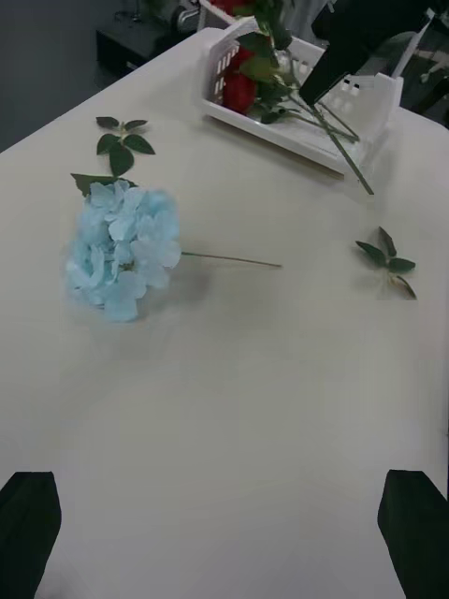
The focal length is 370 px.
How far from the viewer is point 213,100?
0.737 metres

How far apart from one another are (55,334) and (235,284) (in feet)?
0.766

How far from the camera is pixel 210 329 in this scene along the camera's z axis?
1.494 ft

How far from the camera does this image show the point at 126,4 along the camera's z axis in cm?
282.1

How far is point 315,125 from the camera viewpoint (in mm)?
793

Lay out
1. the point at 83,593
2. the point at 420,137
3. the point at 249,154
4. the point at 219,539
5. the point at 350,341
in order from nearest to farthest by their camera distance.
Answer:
1. the point at 83,593
2. the point at 219,539
3. the point at 350,341
4. the point at 249,154
5. the point at 420,137

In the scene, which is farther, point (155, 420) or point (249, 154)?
point (249, 154)

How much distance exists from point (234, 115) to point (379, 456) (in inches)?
23.97

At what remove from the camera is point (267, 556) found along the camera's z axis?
0.332 m

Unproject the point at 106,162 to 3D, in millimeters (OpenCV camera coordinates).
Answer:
(-188, -222, 589)

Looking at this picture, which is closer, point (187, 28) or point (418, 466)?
point (418, 466)

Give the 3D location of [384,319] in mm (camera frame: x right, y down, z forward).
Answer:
(234, 29, 527)

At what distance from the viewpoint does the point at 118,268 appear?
405mm

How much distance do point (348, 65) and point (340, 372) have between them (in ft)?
1.105

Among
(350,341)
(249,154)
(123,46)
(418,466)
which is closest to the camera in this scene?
(418,466)

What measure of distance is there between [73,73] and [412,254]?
2286mm

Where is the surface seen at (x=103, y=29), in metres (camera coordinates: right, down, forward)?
(-0.693, -1.573, 2.108)

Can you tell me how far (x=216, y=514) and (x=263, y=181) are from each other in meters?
0.520

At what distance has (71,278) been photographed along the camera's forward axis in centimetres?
42.0

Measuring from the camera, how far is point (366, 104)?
80.9 cm

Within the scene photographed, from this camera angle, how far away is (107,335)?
422 millimetres

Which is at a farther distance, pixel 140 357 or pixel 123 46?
pixel 123 46

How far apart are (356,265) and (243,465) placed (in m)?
0.359
